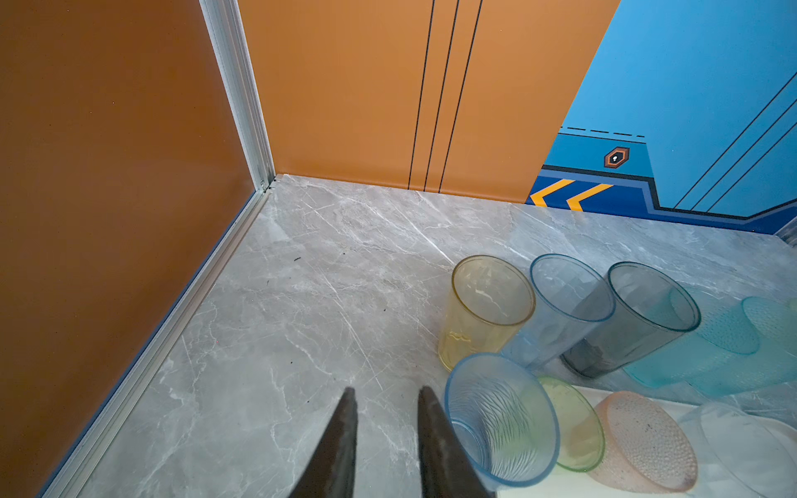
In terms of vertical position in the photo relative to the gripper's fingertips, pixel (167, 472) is further down.
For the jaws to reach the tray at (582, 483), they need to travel 20.5cm to the right, 25.2cm down and 9.2cm forward.
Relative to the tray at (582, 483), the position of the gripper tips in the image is higher.
